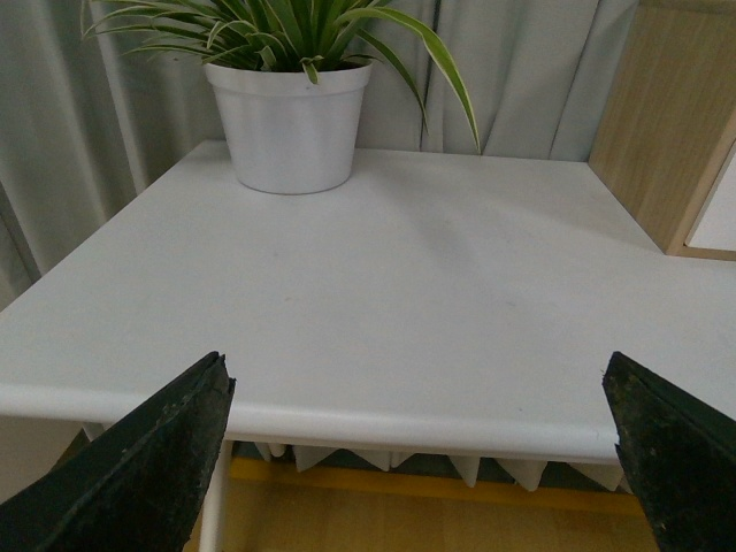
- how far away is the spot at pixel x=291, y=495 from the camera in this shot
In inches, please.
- 38.6 in
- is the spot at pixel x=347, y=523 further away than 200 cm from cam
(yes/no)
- no
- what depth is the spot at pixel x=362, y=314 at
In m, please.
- 0.357 m
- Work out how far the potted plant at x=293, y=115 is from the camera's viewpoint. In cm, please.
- 46.2 cm
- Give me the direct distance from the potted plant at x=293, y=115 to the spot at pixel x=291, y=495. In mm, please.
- 817 mm
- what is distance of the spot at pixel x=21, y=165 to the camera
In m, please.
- 0.673 m
